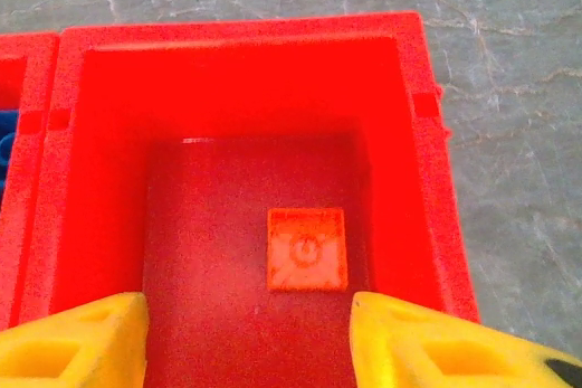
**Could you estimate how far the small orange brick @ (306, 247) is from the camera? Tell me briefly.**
Estimated at 181mm.

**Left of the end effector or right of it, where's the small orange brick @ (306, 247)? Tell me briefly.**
Right, I think.

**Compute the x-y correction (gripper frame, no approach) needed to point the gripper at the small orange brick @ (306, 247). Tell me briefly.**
You'd move 23mm to the right and 43mm down.

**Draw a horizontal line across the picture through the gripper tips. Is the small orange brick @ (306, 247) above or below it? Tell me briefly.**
The small orange brick @ (306, 247) appears above the gripper tips in the picture.

